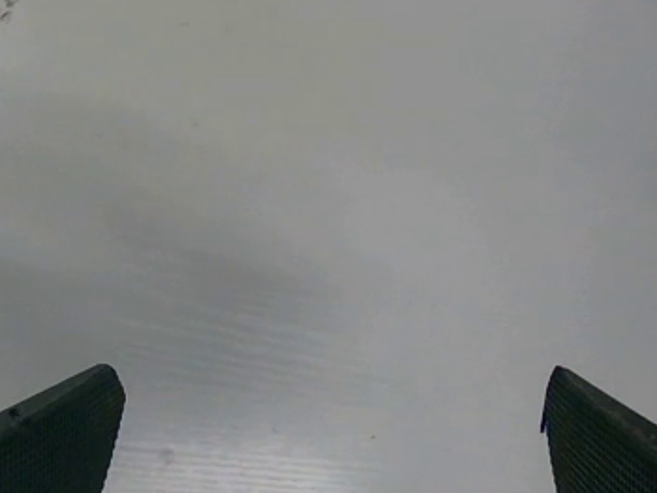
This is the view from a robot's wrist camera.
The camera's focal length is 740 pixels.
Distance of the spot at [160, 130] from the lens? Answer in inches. 10.4 inches.
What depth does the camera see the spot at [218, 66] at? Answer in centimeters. 27.0 centimeters.
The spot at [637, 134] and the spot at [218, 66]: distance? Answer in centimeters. 24.1 centimeters.
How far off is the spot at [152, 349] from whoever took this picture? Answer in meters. 0.274 meters.
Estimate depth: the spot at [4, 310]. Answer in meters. 0.244 meters.
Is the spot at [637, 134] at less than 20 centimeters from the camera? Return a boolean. False
